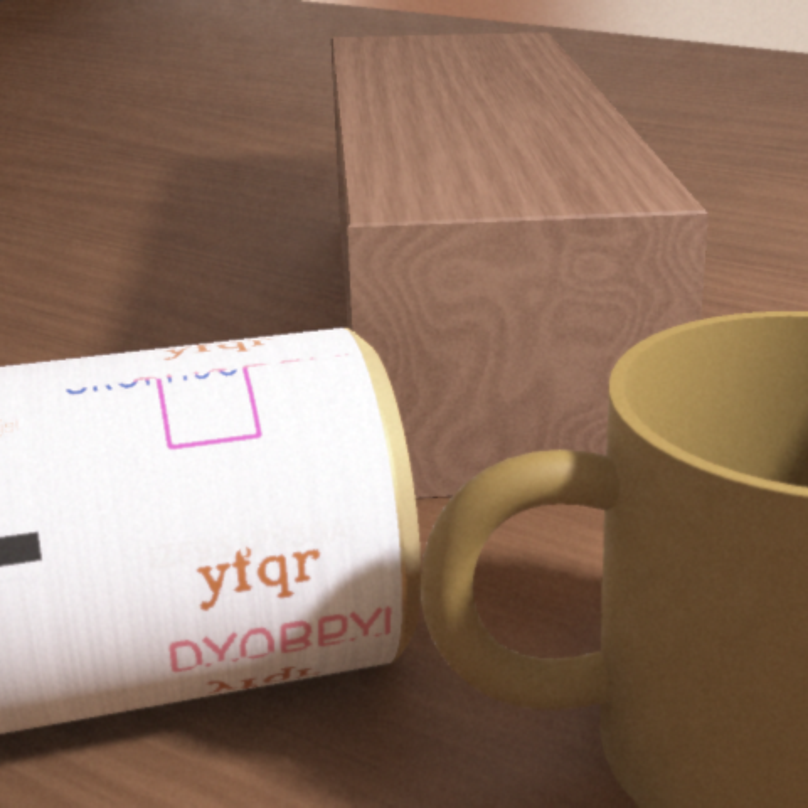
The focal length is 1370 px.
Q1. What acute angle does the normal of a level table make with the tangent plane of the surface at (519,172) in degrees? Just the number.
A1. 90

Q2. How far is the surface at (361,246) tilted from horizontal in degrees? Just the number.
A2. 90

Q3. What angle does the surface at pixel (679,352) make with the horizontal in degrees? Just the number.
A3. 90

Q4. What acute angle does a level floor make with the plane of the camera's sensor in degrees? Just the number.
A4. 65

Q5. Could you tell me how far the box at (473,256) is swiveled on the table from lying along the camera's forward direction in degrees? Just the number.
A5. 3

